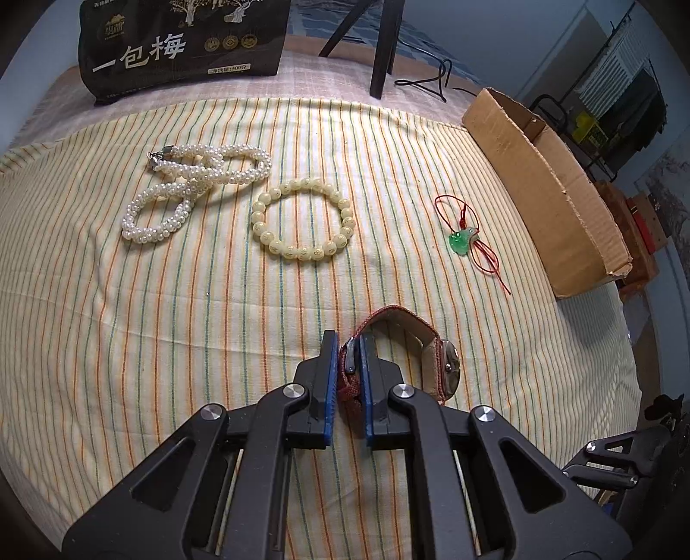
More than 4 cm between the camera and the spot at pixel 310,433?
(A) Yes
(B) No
A
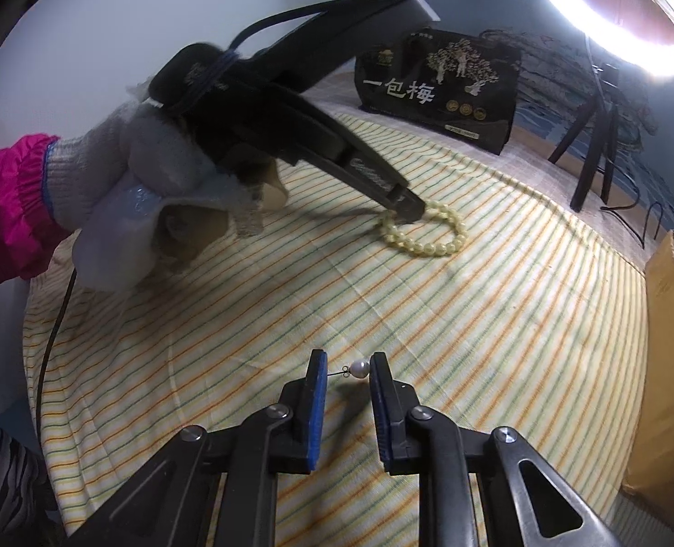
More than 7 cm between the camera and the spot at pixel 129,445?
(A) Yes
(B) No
A
